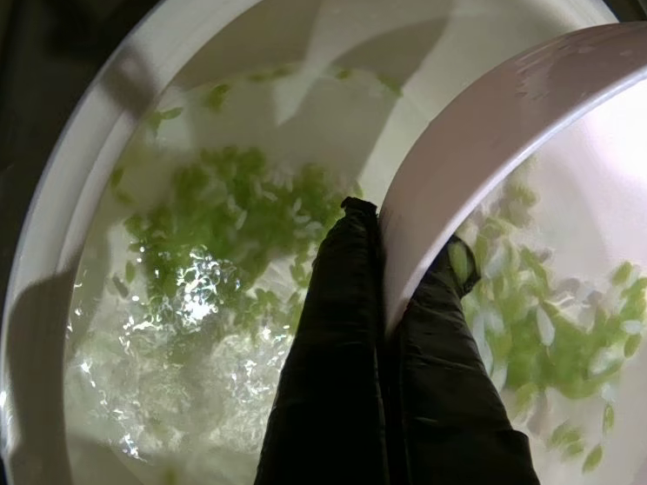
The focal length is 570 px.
- Quick one: depth of the surface at (271, 169) (m)?
- 0.239 metres
- Depth reading at the surface at (288, 189) (m)?
- 0.243 metres
- Guess how far the surface at (297, 220) is from the lens. In m, please.
- 0.244 metres
- Work out how far the surface at (363, 154) is from the camera's viewpoint. In m, please.
- 0.258 metres
- I'd like the distance from the camera to the surface at (290, 201). In m, please.
- 0.244 metres
- How far from the camera would you say the surface at (255, 185) is (m)?
- 0.236 metres
- In the actual world, the surface at (271, 169) is how far from the surface at (255, 185) (m)?
- 0.010 metres
